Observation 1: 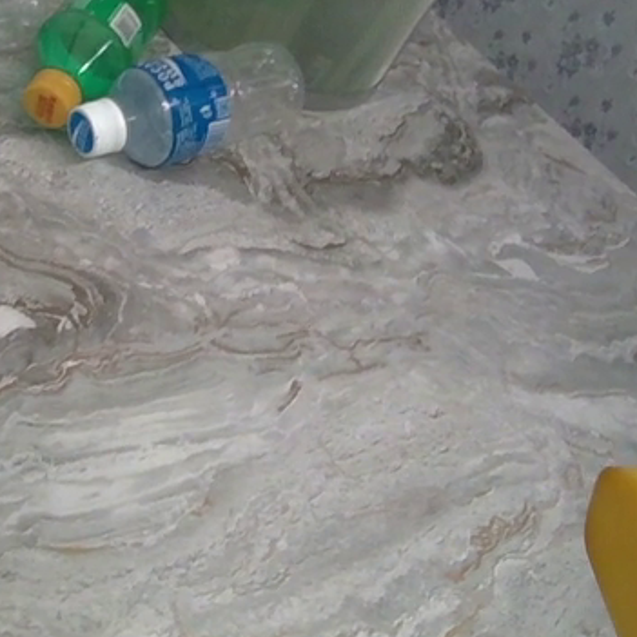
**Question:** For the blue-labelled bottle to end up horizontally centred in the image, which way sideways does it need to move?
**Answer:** right

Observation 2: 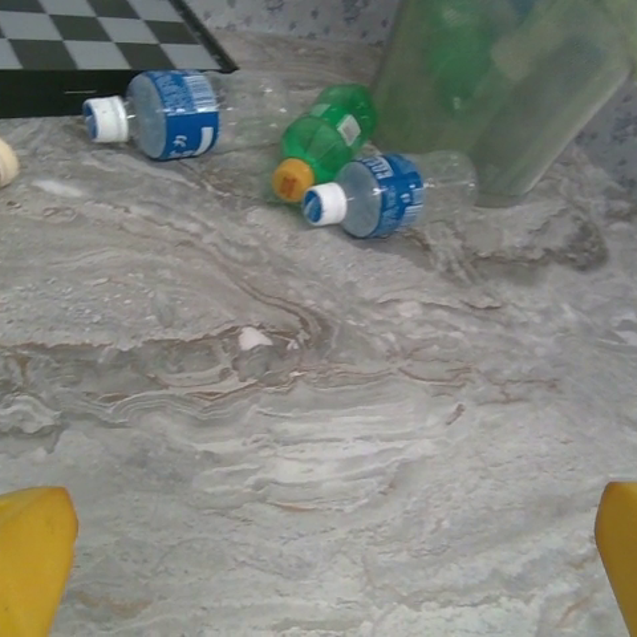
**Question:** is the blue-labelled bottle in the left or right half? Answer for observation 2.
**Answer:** left

